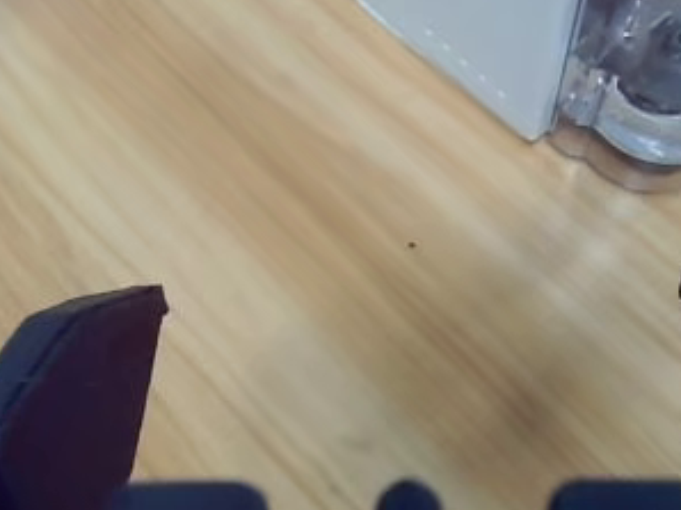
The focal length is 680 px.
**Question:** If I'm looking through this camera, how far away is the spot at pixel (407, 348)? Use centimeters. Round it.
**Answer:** Roughly 28 cm.

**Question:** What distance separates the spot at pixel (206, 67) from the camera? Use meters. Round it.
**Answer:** Close to 0.36 m.

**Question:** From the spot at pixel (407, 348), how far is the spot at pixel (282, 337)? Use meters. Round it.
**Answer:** Close to 0.05 m.

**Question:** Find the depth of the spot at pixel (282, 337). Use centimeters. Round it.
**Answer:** Approximately 30 cm.

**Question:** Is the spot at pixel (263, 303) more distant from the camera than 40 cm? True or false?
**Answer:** false

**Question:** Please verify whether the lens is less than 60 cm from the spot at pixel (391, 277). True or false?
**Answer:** true

